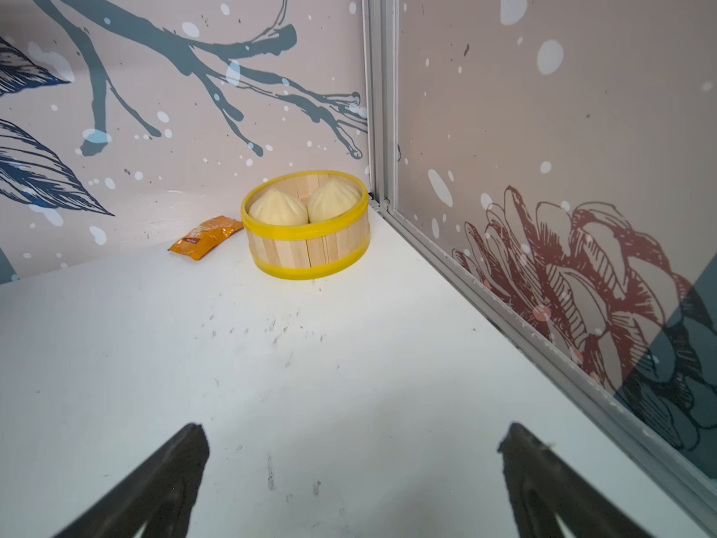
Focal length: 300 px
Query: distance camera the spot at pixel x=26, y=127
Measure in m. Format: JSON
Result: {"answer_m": 0.373}
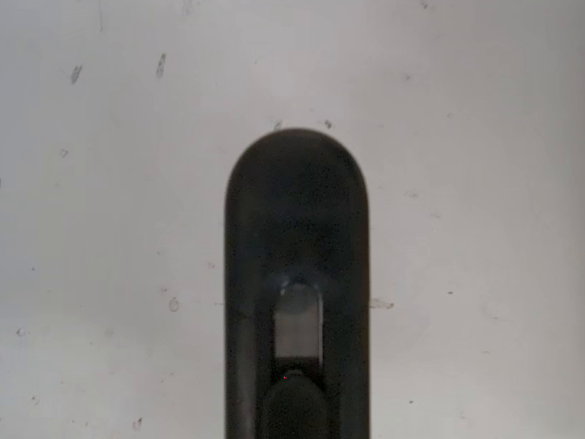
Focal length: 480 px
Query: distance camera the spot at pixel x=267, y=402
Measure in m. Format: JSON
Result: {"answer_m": 0.080}
